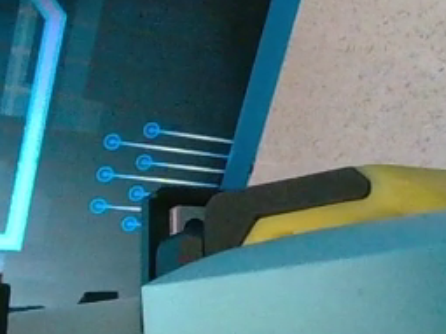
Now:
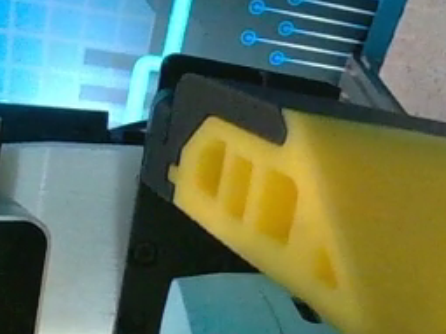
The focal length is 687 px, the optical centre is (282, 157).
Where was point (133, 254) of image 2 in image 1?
moved
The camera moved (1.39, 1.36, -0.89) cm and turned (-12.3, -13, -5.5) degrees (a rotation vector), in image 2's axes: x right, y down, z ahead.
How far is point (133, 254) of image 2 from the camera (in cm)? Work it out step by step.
Match in image 1: it moved, so can't triangulate
Depth ≈ 16.3 cm
